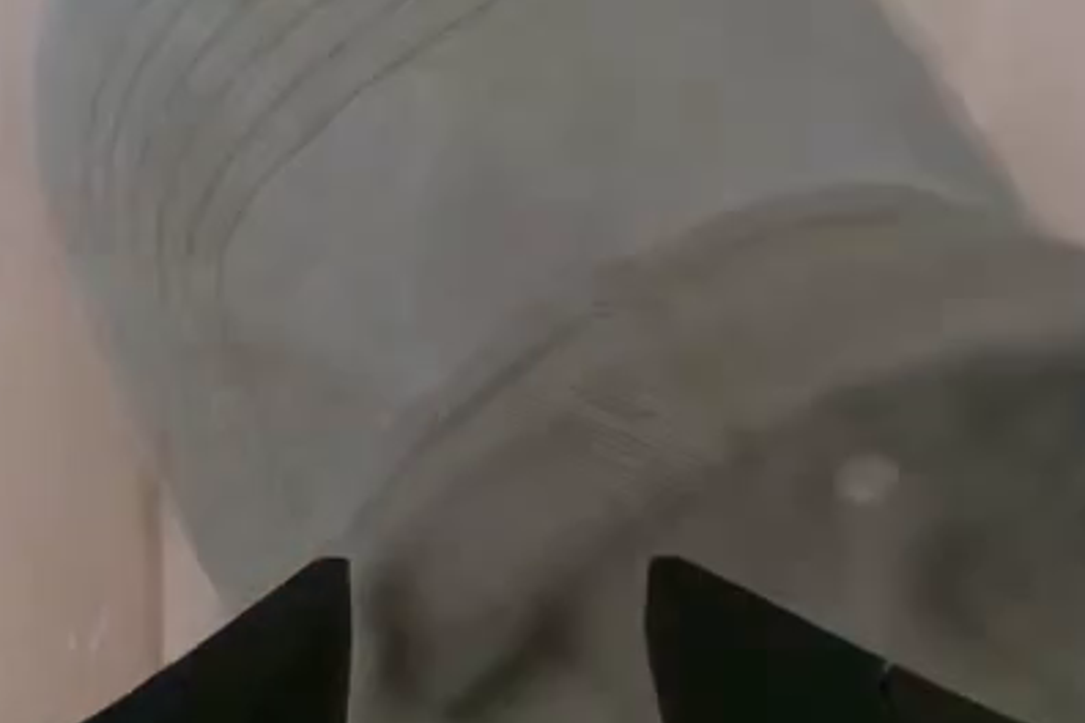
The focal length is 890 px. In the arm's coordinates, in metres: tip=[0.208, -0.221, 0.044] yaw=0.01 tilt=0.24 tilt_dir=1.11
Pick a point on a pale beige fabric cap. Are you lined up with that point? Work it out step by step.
Pale beige fabric cap: at (637, 360)
Spot straight below the gripper: (451, 520)
Gap right in the picture: about 0.029 m
Gap up in the picture: about 0.029 m
Picture right, in the arm's axes = (cos(yaw), sin(yaw)) = (cos(0.01), sin(0.01)) = (1.000, 0.010)
Picture up, in the arm's axes = (-sin(yaw), cos(yaw)) = (-0.010, 1.000)
Move = gap right * picture right + gap up * picture up = 0.029 * (1.000, 0.010) + 0.029 * (-0.010, 1.000) = (0.029, 0.029) m
Target = tip + move = (0.208, -0.221) + (0.029, 0.029) = (0.237, -0.192) m
Length of the move = sqrt(0.029^2 + 0.029^2) = 0.041 m
Lined up (within 0.02 m)? 0.041 >= 0.02, so no
